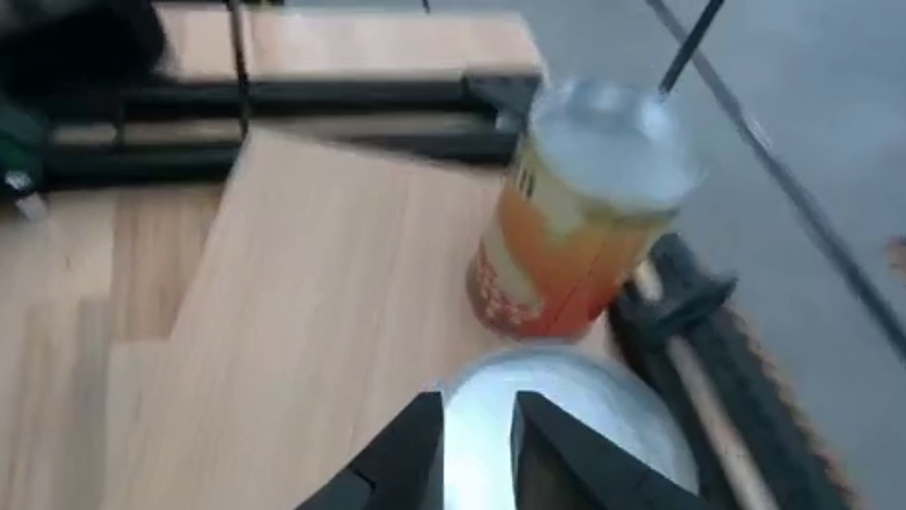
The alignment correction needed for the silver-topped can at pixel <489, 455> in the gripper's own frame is 5 millimetres to the right and 30 millimetres down.
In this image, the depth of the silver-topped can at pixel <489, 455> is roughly 149 millimetres.
